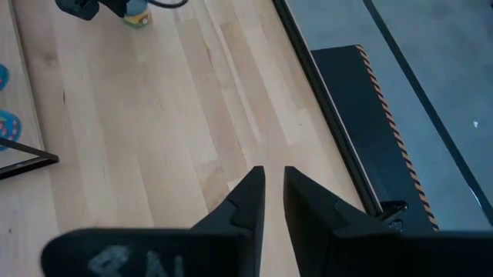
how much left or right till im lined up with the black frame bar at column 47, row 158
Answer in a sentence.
Compared with the fingertips, the black frame bar at column 47, row 158 sits off to the side by 33.6 centimetres left.
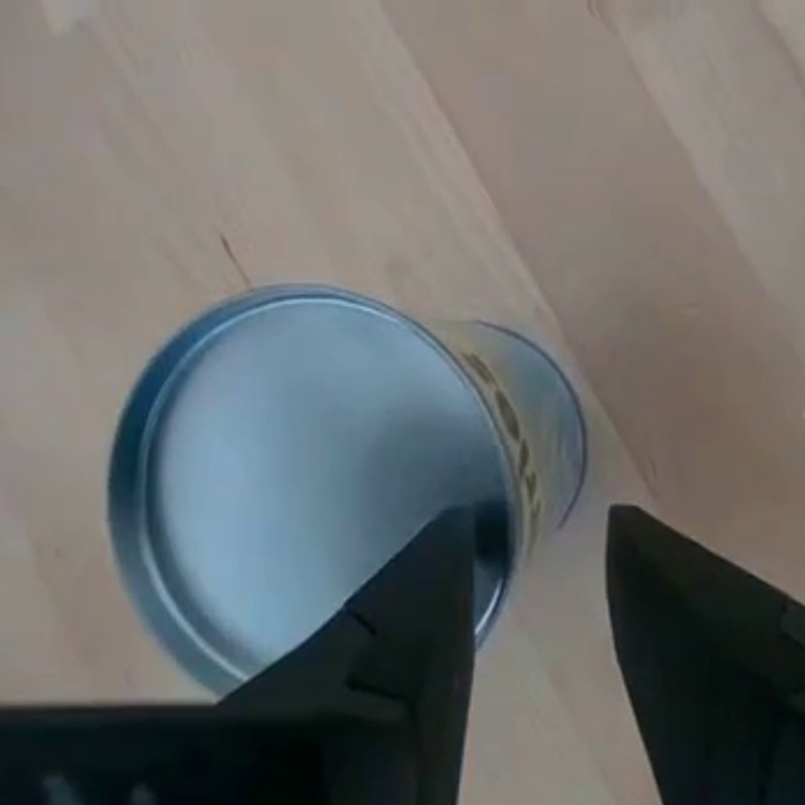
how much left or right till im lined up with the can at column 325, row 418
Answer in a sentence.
Compared with the fingertips, the can at column 325, row 418 sits off to the side by 3.3 centimetres left.
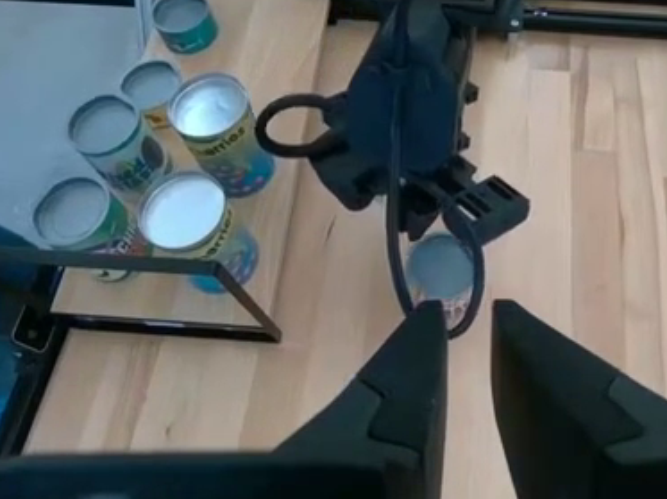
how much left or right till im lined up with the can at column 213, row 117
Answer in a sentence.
Compared with the fingertips, the can at column 213, row 117 sits off to the side by 17.4 centimetres left.
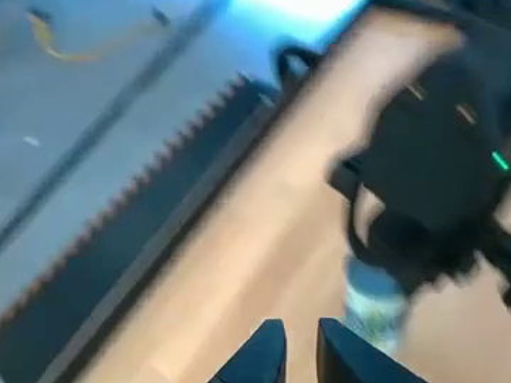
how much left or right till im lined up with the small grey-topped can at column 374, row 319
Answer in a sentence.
Compared with the fingertips, the small grey-topped can at column 374, row 319 sits off to the side by 9.2 centimetres right.
